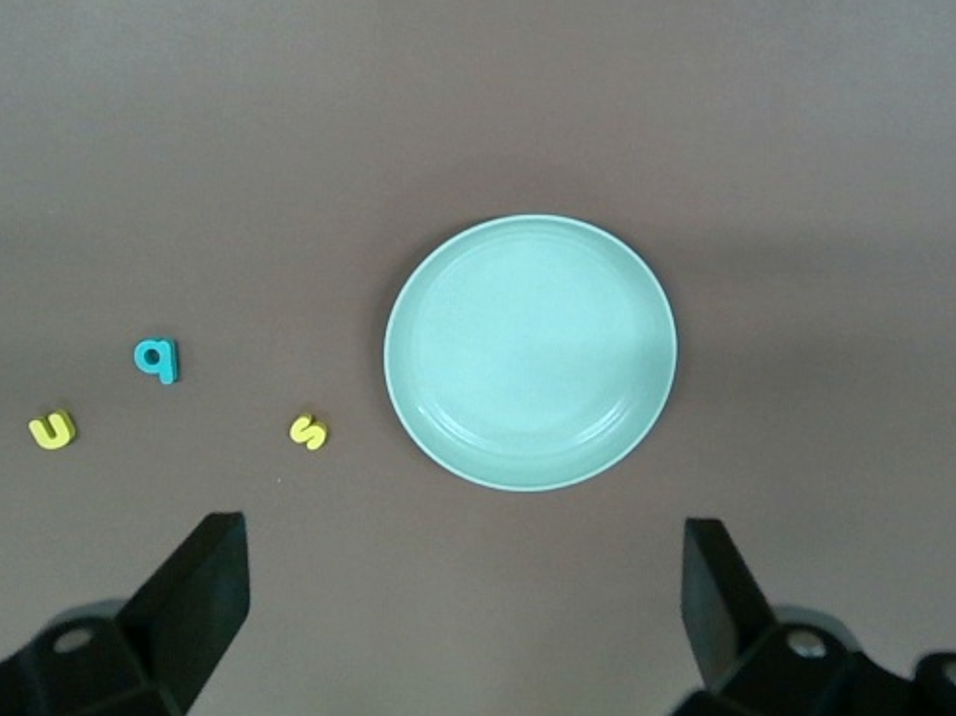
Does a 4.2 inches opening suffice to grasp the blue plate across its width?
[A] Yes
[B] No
[B]
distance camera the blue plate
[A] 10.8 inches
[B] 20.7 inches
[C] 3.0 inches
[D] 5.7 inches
[B]
